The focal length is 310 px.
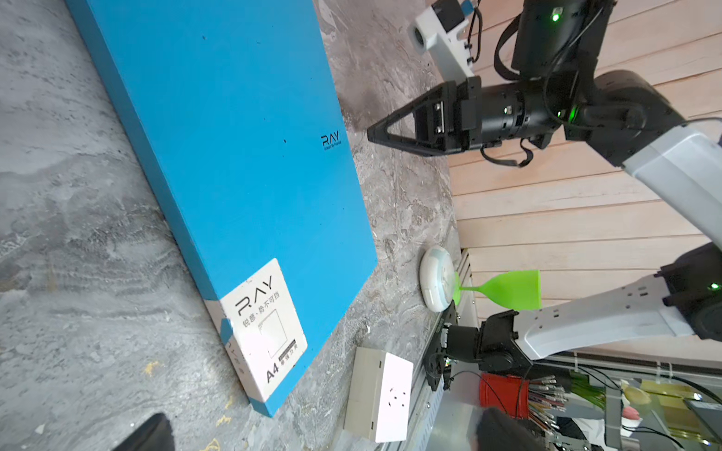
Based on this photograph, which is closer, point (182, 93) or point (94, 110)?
point (94, 110)

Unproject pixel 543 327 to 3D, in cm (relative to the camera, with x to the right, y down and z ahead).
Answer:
(28.3, 15.3, 51.8)

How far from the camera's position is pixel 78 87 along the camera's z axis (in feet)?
0.489

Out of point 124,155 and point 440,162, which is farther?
point 440,162

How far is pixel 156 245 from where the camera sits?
176 mm

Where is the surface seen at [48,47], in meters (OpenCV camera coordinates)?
(-0.152, -0.081, 0.140)

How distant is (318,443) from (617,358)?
0.840 m

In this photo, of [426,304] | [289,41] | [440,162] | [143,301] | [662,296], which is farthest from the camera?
[440,162]

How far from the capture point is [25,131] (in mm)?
129

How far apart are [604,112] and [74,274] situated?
0.442 m

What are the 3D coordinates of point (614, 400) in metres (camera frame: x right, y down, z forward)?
(0.624, 0.410, 0.829)

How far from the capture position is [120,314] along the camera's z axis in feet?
0.505

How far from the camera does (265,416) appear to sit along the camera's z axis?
21.6 cm

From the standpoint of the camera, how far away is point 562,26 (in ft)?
1.048

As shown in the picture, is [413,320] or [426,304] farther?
[426,304]

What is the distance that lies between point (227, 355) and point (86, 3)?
20.4cm

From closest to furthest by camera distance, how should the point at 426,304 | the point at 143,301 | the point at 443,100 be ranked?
the point at 143,301 < the point at 443,100 < the point at 426,304

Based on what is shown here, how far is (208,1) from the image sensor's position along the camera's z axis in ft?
0.676

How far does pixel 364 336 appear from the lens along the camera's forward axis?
0.382 metres

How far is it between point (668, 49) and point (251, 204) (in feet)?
2.571

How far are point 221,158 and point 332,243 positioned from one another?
5.34 inches

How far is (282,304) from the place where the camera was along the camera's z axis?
236mm

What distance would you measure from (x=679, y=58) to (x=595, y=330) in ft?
1.607
